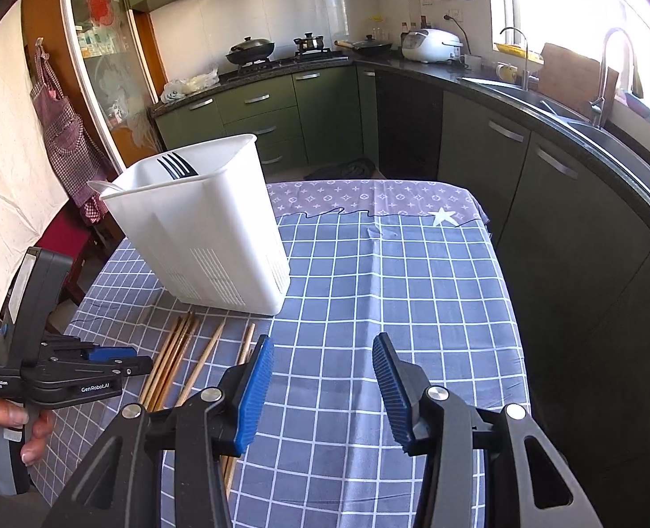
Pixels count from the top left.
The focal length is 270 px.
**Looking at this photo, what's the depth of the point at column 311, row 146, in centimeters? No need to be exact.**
172

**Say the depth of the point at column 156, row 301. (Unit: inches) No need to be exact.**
11

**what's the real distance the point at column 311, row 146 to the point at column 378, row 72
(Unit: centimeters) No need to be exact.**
72

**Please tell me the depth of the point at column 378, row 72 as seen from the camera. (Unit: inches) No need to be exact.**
44

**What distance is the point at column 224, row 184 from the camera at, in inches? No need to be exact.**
6

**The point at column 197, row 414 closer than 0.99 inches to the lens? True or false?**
false

